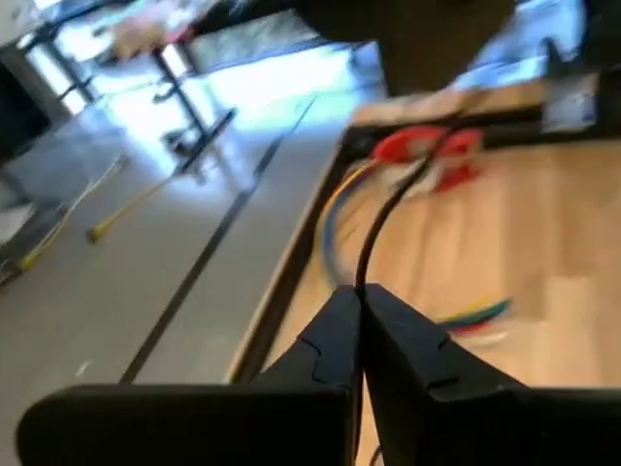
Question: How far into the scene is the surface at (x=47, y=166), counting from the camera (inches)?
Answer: 144.6in

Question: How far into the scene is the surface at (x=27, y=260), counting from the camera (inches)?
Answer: 101.4in

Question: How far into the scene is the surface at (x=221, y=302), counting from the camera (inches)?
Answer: 69.0in

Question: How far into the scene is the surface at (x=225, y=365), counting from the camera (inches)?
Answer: 59.3in

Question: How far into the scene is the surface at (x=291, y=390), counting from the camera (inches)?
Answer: 1.4in

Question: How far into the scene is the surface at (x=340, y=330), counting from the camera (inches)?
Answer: 3.0in

